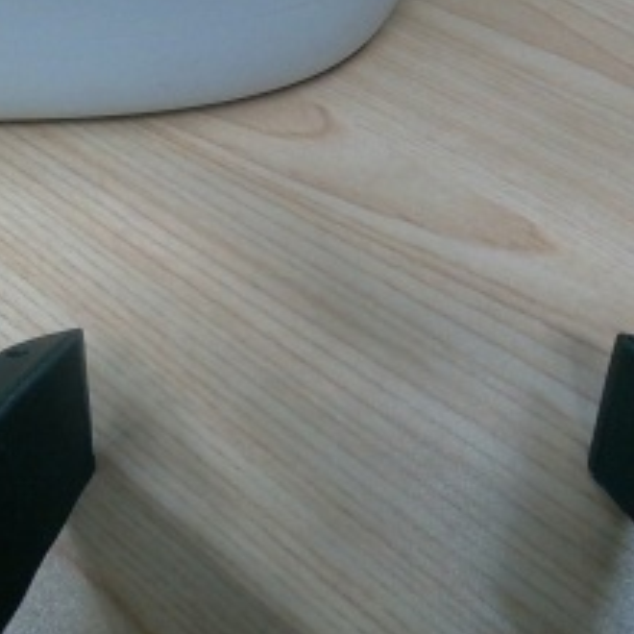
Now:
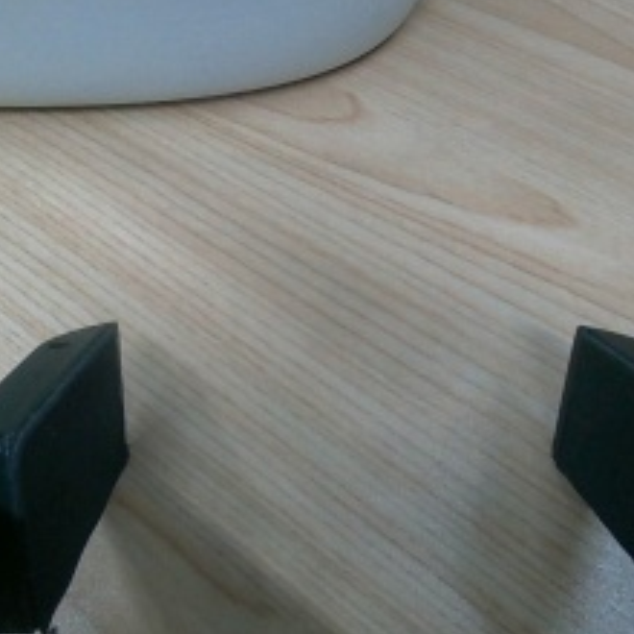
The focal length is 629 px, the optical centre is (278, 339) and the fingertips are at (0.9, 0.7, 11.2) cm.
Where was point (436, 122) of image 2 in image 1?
[410, 137]
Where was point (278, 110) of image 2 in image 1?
[244, 125]
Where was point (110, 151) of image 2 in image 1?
[66, 168]
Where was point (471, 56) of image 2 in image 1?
[449, 65]
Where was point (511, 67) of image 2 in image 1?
[491, 78]
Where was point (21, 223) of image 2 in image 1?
out of view
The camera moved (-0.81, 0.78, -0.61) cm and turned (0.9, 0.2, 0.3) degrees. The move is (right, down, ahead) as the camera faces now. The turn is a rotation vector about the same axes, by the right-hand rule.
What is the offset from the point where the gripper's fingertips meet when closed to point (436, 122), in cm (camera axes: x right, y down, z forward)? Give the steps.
In image 1: (410, 137)
Lens distortion: small
With the camera's turn undone = (410, 137) rotated by (-0.9, -0.2, -0.3) degrees = (406, 147)
Disparity in x = 406 − 436 = -30 px
Pixels from centre = 406 − 278 = 128 px
Depth = (focal length × move right − pixels from centre × move ahead) ÷ disparity = (629 × (-0.81) − 128 × (-0.61)) ÷ (-30) = (-509.49 − (-78.08)) ÷ (-30) = -431.41 ÷ (-30) = 14.4 cm
Right of the camera = (x − centre x) × depth ÷ focal length = (436 − 278) × 14.4 ÷ 629 = 3.6 cm
Down from the camera = (y − centre y) × depth ÷ focal length = (122 − 339) × 14.4 ÷ 629 = -5.0 cm
Offset = (right, down, depth) − fingertips = (3.6, -5.0, 14.4) − (0.9, 0.7, 11.2) = (2.7, -5.7, 3.2) cm
Between the fingers? no
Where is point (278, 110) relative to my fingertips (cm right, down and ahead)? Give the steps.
In image 1: (244, 125)
Lens distortion: small
With the camera's turn undone = (244, 125) rotated by (-0.9, -0.2, -0.3) degrees = (241, 136)
Disparity in x = 241 − 278 = -37 px
Pixels from centre = 241 − 278 = -37 px
Depth = (focal length × move right − pixels from centre × move ahead) ÷ disparity = (629 × (-0.81) − (-37) × (-0.61)) ÷ (-37) = (-509.49 − 22.57) ÷ (-37) = -532.06 ÷ (-37) = 14.4 cm
Right of the camera = (x − centre x) × depth ÷ focal length = (278 − 278) × 14.4 ÷ 629 = 0.0 cm
Down from the camera = (y − centre y) × depth ÷ focal length = (110 − 339) × 14.4 ÷ 629 = -5.2 cm
Offset = (right, down, depth) − fingertips = (0.0, -5.2, 14.4) − (0.9, 0.7, 11.2) = (-0.9, -5.9, 3.2) cm
Between the fingers? no
